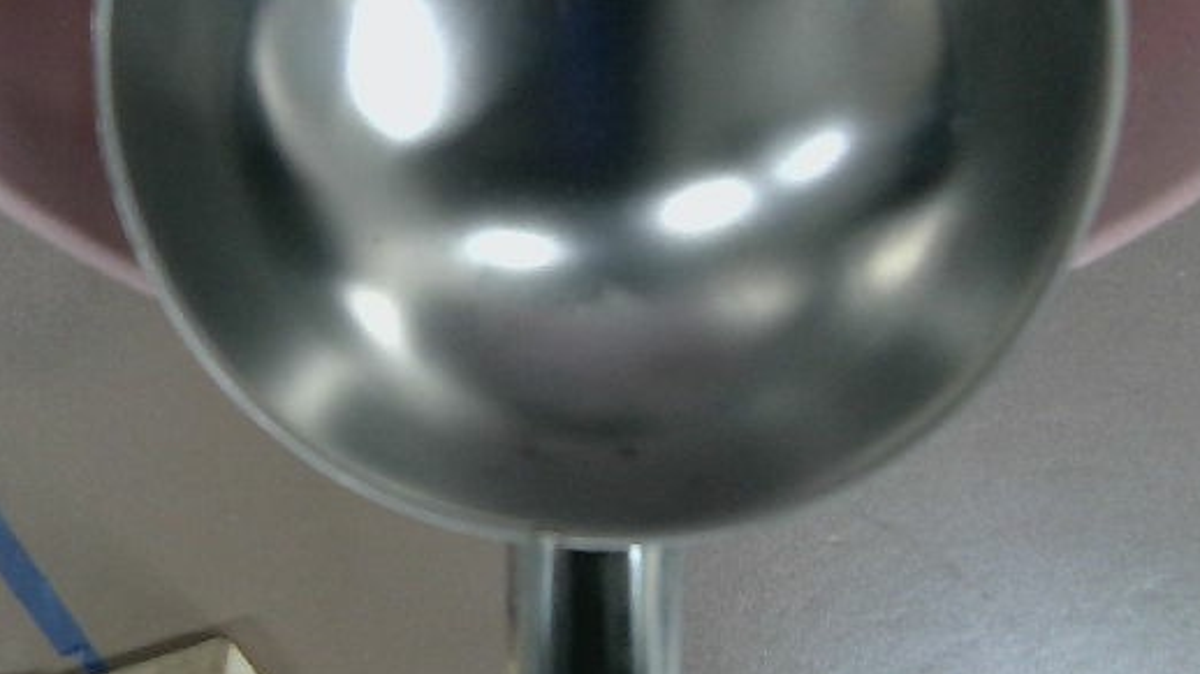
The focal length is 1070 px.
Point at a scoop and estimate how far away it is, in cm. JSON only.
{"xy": [610, 56], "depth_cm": 11.0}
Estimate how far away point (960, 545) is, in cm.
28.4
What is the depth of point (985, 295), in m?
0.111
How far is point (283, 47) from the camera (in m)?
0.110
